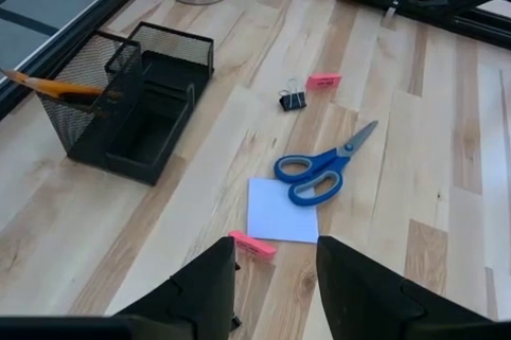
[request] Would moving the orange wooden pencil at [49, 86] leftward in the camera view bring it horizontally closer to the tiny black binder clip at [293, 100]?
A: yes B: no
[reply] B
[request] Which side edge of the image is the orange wooden pencil at [49, 86] not close to, right or left?
A: right B: left
[reply] A
